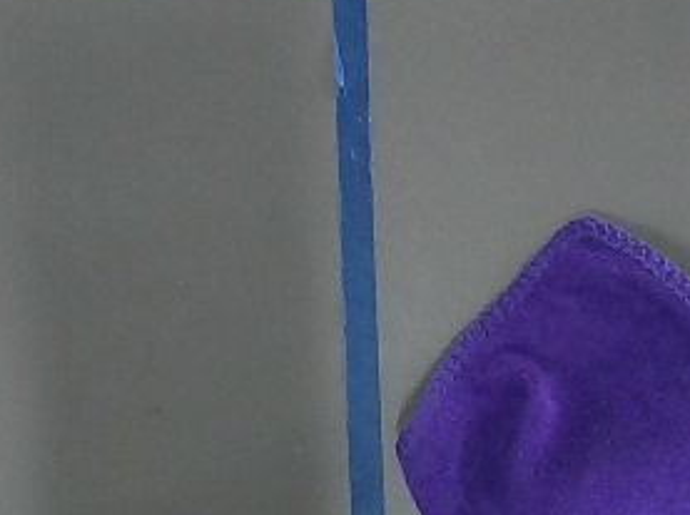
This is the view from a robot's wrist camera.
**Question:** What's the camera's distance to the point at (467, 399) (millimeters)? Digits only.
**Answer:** 335

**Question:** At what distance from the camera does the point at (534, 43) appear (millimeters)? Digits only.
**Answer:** 324

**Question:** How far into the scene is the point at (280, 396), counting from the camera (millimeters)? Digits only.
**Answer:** 348

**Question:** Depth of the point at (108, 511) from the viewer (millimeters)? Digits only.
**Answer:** 359

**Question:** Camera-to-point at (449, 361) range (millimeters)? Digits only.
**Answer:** 338

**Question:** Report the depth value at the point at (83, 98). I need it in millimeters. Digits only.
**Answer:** 342

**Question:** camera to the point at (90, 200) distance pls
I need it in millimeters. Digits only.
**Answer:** 346

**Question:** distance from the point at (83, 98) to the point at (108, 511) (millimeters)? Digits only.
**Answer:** 125

